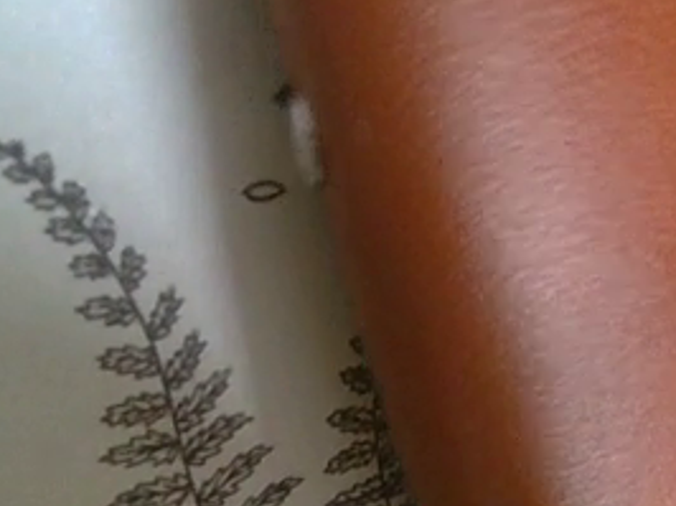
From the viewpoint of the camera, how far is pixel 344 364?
0.276ft

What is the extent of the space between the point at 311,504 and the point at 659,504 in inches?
1.26

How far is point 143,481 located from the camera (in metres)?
0.076

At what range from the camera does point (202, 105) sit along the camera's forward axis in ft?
0.234

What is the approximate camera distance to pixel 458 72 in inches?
2.46

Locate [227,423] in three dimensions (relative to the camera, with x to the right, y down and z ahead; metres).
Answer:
(-0.008, 0.013, 0.079)

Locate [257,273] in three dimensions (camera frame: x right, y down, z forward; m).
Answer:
(-0.006, 0.002, 0.077)

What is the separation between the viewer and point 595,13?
0.219 feet

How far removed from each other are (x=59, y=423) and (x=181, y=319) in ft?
0.035

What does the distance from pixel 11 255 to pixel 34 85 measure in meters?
0.011

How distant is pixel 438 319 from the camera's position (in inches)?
2.73

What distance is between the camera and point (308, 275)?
0.262 ft

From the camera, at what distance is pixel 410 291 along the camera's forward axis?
69 mm

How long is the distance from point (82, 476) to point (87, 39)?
0.030 m

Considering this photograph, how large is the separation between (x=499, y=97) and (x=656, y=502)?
45 millimetres

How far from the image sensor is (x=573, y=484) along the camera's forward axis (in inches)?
3.13

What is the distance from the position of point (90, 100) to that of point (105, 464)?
25 millimetres

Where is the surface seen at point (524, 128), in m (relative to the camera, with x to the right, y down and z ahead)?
(0.013, -0.008, 0.066)
